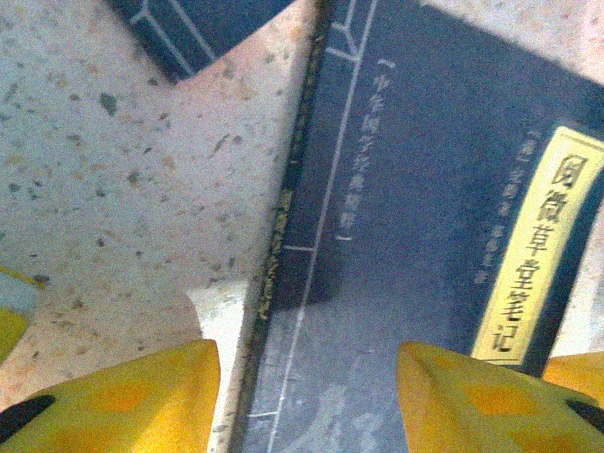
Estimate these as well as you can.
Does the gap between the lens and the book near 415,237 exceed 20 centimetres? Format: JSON {"answer": false}
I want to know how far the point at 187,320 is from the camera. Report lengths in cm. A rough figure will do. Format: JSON {"answer_cm": 10}
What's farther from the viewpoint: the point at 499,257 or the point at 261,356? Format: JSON {"answer": "point at 499,257"}
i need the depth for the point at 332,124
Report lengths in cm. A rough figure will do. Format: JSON {"answer_cm": 9}
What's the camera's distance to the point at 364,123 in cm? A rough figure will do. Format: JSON {"answer_cm": 10}
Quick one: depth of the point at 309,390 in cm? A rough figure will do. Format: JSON {"answer_cm": 11}
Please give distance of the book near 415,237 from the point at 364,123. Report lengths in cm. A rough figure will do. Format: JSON {"answer_cm": 4}
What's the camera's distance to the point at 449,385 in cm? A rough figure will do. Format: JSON {"answer_cm": 7}
